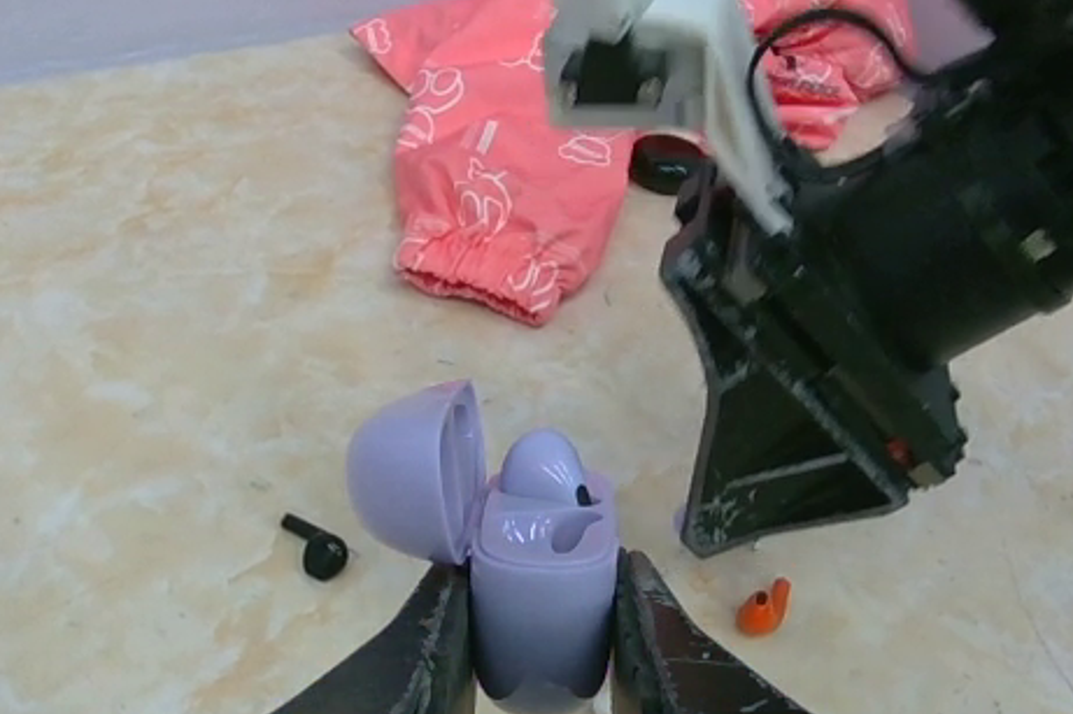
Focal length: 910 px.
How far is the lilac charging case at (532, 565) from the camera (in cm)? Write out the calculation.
True size ≈ 4.6 cm
Edge pixels: (411, 397), (607, 669)
Size in the image = sqrt((607 - 411)^2 + (669 - 397)^2) = 335 px
Depth = focal length * true size / size in the image = 910 * 4.6 / 335 = 12.5 cm
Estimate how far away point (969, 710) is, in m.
0.32
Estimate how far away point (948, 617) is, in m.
0.35
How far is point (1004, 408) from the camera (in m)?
0.45
